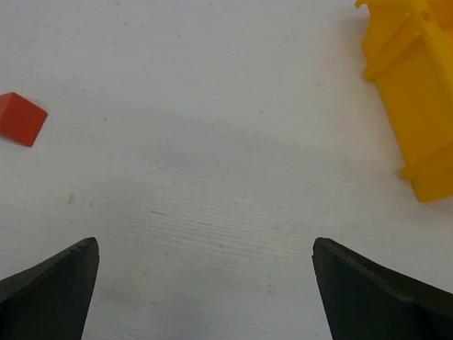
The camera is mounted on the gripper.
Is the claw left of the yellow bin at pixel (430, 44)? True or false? True
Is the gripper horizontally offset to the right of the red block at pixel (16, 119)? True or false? True
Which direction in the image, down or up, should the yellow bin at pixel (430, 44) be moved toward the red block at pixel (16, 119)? Down
